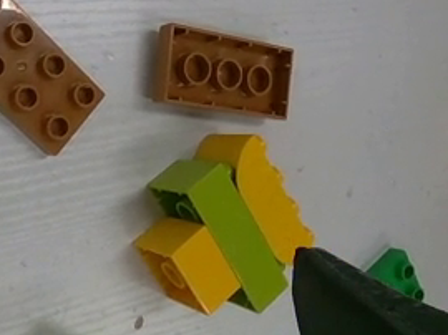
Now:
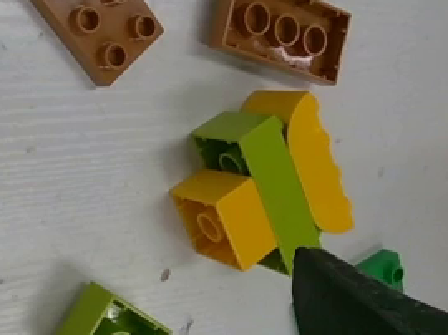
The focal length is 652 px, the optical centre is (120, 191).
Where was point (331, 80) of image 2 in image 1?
[281, 115]
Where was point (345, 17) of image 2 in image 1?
[288, 53]
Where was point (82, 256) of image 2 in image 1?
[53, 316]
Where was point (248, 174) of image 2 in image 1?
[201, 223]
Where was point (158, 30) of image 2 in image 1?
[98, 96]
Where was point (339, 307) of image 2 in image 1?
on the gripper
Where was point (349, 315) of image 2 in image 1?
on the gripper
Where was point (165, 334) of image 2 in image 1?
out of view
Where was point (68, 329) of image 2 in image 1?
out of view
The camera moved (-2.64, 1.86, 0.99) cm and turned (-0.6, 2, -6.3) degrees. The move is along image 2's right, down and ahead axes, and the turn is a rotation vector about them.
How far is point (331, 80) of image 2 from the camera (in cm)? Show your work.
In image 1: (281, 115)
Lens distortion: small
Corrected for the turn = (281, 115) rotated by (0.6, -2, 6.3) degrees = (265, 125)
Shift in x = 265 − 331 = -66 px
Pixels from centre = 265 − 120 = 145 px
Depth = (focal length × move right − pixels from centre × move ahead) ÷ shift = (652 × (-2.64) − 145 × 0.99) ÷ (-66) = (-1721.28 − 143.55) ÷ (-66) = -1864.83 ÷ (-66) = 28.3 cm
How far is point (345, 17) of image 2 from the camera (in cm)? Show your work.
In image 1: (288, 53)
Lens distortion: small
Corrected for the turn = (288, 53) rotated by (0.6, -2, 6.3) degrees = (279, 65)
Shift in x = 279 − 345 = -66 px
Pixels from centre = 279 − 120 = 159 px
Depth = (focal length × move right − pixels from centre × move ahead) ÷ shift = (652 × (-2.64) − 159 × 0.99) ÷ (-66) = (-1721.28 − 157.41) ÷ (-66) = -1878.69 ÷ (-66) = 28.5 cm
